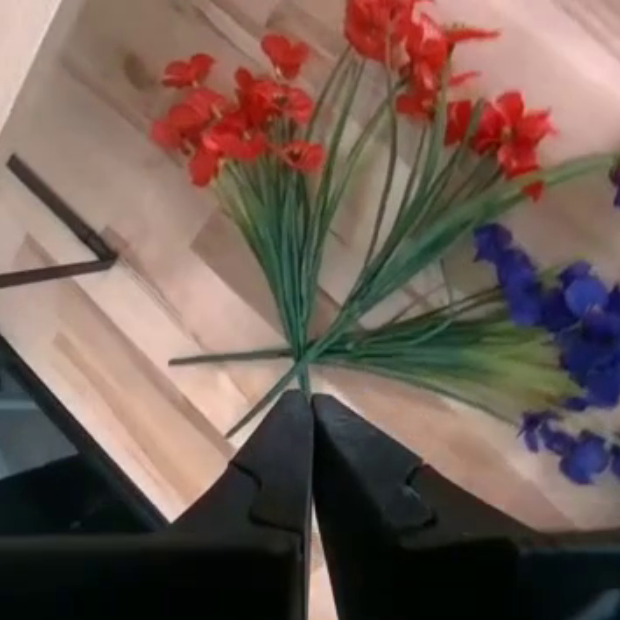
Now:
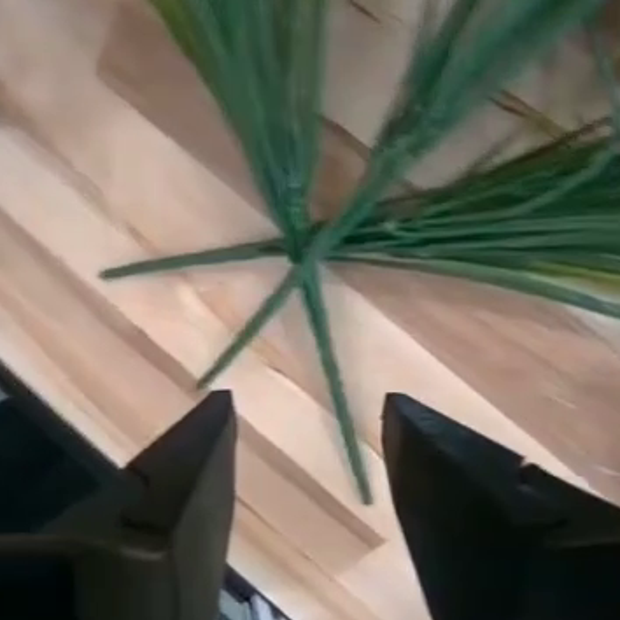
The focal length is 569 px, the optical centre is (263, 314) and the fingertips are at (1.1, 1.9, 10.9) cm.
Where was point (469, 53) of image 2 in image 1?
[391, 266]
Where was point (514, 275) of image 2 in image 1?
[411, 377]
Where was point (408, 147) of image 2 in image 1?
[360, 307]
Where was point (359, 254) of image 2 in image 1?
[333, 360]
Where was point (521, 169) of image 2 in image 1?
[413, 324]
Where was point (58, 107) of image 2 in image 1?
[162, 262]
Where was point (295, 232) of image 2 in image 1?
[299, 345]
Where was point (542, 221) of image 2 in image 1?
[420, 349]
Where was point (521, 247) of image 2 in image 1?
[411, 362]
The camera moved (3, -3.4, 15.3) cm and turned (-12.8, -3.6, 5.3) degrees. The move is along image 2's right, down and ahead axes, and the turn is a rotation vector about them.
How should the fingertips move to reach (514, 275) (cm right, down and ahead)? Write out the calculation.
In image 1: (411, 377)
Lens distortion: small
Without the rotation = (411, 377) rotated by (12.8, 3.6, -5.3) degrees = (450, 233)
Disparity in x = 450 - 514 = -64 px
Pixels from centre = 450 - 263 = 187 px
Depth = (focal length * move right - pixels from centre * move ahead) / disparity = (569 * 3 - 187 * 15.3) / (-64) = (1707 - 2861.1) / (-64) = -1154.1 / (-64) = 18.0 cm
Right of the camera = (x - centre x) * depth / focal length = (514 - 263) * 18.0 / 569 = 7.9 cm
Down from the camera = (y - centre y) * depth / focal length = (275 - 314) * 18.0 / 569 = -1.2 cm
From the fingertips = (right, down, depth) - fingertips = (7.9, -1.2, 18.0) - (1.1, 1.9, 10.9) = (6.8, -3.1, 7.1) cm
Would closing now pinch that exact spot? no
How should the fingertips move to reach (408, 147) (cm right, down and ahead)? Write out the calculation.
In image 1: (360, 307)
Lens distortion: small, but there's too little parallax to triangulate reliably
Depth by eye: about 17.7 cm
Right of the camera = (x - centre x) * depth / focal length = (408 - 263) * 17.7 / 569 = 4.5 cm
Down from the camera = (y - centre y) * depth / focal length = (147 - 314) * 17.7 / 569 = -5.2 cm
From the fingertips = (right, down, depth) - fingertips = (4.5, -5.2, 17.7) - (1.1, 1.9, 10.9) = (3.4, -7.1, 6.8) cm
Would closing now pinch that exact spot? no
